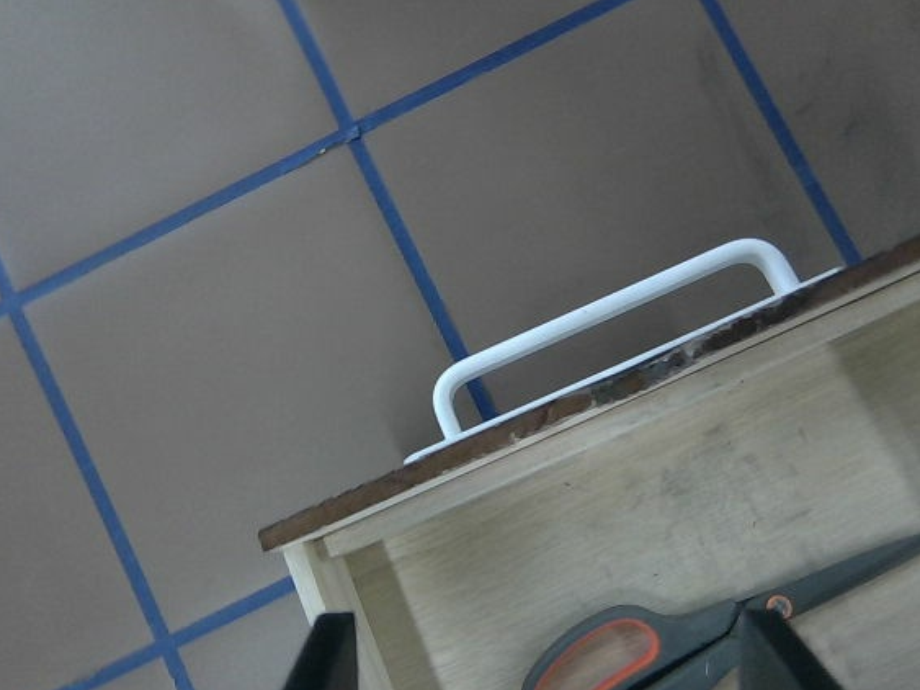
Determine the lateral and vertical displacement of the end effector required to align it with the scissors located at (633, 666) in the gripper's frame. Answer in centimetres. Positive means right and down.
(5.2, 9.1)
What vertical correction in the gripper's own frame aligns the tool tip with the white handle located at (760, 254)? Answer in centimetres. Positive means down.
-8.8
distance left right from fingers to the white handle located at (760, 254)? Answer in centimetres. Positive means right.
10.6
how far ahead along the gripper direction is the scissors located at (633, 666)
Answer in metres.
0.163
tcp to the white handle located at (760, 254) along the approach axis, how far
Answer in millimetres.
177
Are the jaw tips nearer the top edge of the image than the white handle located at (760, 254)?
no
